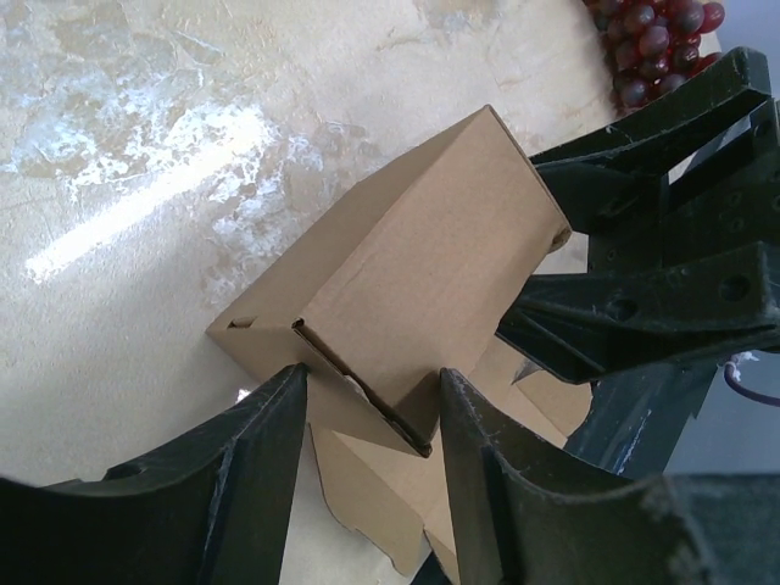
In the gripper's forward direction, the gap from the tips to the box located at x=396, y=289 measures 15 mm.
